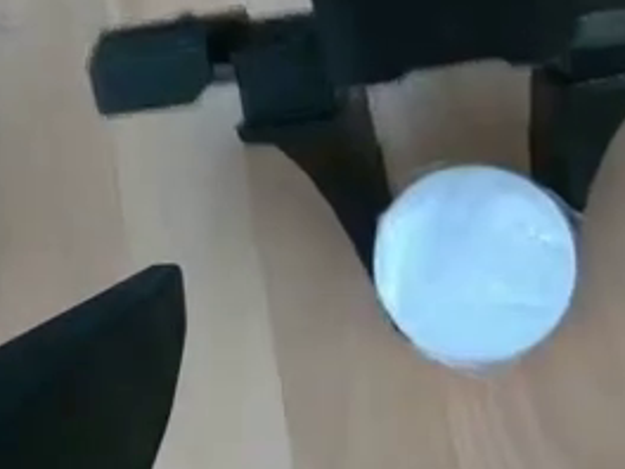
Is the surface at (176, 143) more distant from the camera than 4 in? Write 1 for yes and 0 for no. 1
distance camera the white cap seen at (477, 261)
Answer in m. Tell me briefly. The depth of the white cap seen at (477, 261) is 0.173 m.
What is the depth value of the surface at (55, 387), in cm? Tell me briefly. The surface at (55, 387) appears at a camera distance of 7.5 cm.
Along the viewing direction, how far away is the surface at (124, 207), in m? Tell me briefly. The distance between the lens and the surface at (124, 207) is 0.270 m.
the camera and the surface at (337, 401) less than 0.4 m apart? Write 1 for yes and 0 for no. 1
